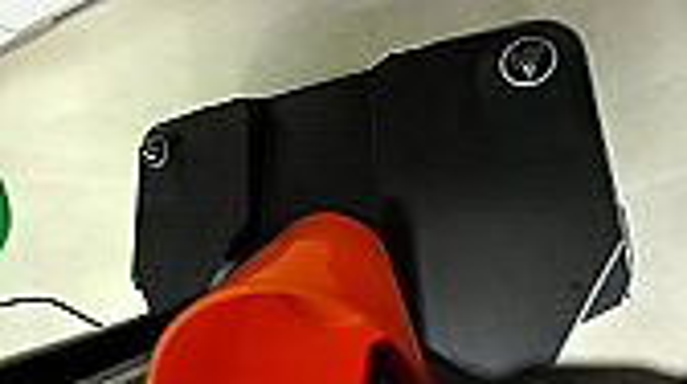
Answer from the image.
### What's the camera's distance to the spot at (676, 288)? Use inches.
21.6 in

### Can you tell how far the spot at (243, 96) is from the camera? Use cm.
88.1 cm

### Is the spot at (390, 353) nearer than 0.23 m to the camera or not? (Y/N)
Y

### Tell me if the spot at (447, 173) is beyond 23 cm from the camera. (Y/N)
Y

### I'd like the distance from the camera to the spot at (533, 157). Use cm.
37.8 cm

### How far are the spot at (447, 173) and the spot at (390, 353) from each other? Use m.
0.319 m

